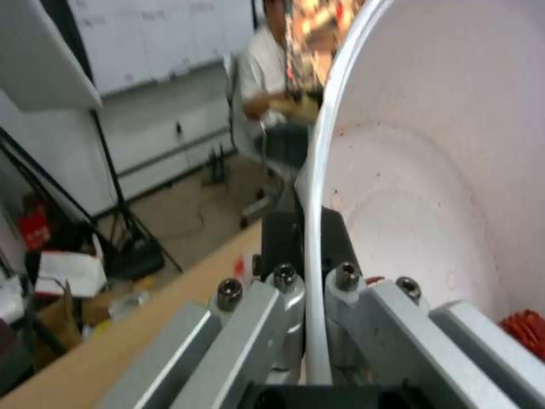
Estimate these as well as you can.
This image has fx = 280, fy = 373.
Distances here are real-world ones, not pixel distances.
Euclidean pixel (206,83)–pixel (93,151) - 1.2 m
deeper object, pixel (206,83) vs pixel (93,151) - Pixel (206,83)
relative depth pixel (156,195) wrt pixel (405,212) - 2.6 m
